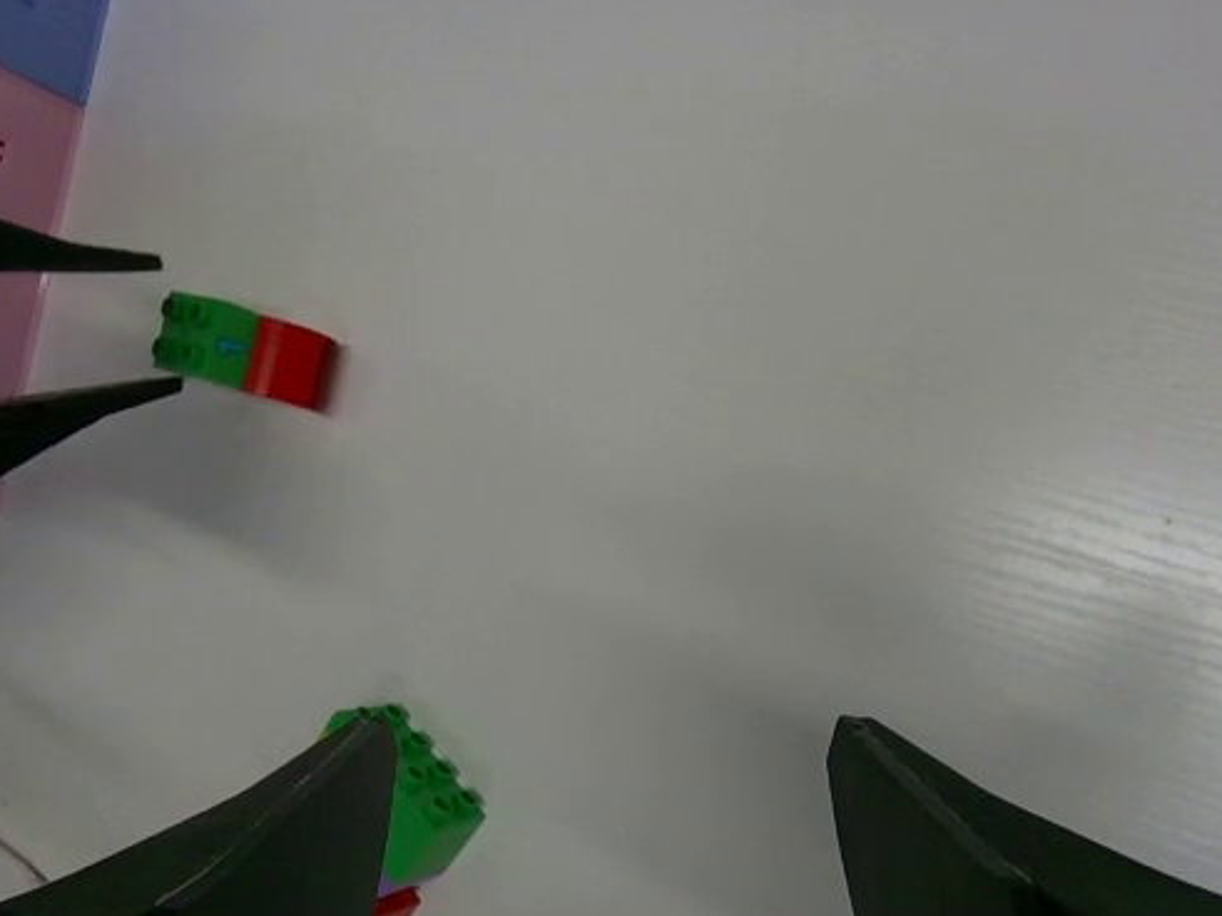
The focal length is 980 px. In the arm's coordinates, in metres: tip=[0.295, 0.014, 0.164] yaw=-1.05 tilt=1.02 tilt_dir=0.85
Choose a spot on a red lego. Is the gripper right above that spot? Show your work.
Red lego: at (406, 904)
Going straight down, the gripper lands at: (880, 707)
Gap right in the picture ~ -0.184 m
Gap up in the picture ~ -0.077 m
Picture right, in the arm's axes = (cos(yaw), sin(yaw)) = (cos(-1.05), sin(-1.05)) = (0.498, -0.867)
Picture up, in the arm's axes = (-sin(yaw), cos(yaw)) = (0.867, 0.498)
Move = gap right * picture right + gap up * picture up = -0.184 * (0.498, -0.867) + (-0.077) * (0.867, 0.498) = (-0.158, 0.121) m
Target = tip + move = (0.295, 0.014) + (-0.158, 0.121) = (0.137, 0.135) m
Distance to move = sqrt((-0.158)**2 + 0.121**2) = 0.199 m
Lined up (within 0.02 m)? 0.199 >= 0.02, so no
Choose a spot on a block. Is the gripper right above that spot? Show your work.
Block: at (292, 369)
Going straight down, the gripper lands at: (880, 707)
Gap right in the picture ~ -0.223 m
Gap up in the picture ~ 0.135 m
Picture right, in the arm's axes = (cos(yaw), sin(yaw)) = (cos(-1.05), sin(-1.05)) = (0.498, -0.867)
Picture up, in the arm's axes = (-sin(yaw), cos(yaw)) = (0.867, 0.498)
Move = gap right * picture right + gap up * picture up = -0.223 * (0.498, -0.867) + 0.135 * (0.867, 0.498) = (0.006, 0.261) m
Target = tip + move = (0.295, 0.014) + (0.006, 0.261) = (0.301, 0.275) m
Distance to move = sqrt(0.006**2 + 0.261**2) = 0.261 m
Lined up (within 0.02 m)? 0.261 >= 0.02, so no
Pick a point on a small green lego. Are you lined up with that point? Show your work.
Small green lego: at (207, 337)
Going straight down, the gripper lands at: (880, 707)
Gap right in the picture ~ -0.237 m
Gap up in the picture ~ 0.142 m
Picture right, in the arm's axes = (cos(yaw), sin(yaw)) = (cos(-1.05), sin(-1.05)) = (0.498, -0.867)
Picture up, in the arm's axes = (-sin(yaw), cos(yaw)) = (0.867, 0.498)
Move = gap right * picture right + gap up * picture up = -0.237 * (0.498, -0.867) + 0.142 * (0.867, 0.498) = (0.005, 0.276) m
Target = tip + move = (0.295, 0.014) + (0.005, 0.276) = (0.300, 0.290) m
Distance to move = sqrt(0.005**2 + 0.276**2) = 0.276 m
Lined up (within 0.02 m)? 0.276 >= 0.02, so no
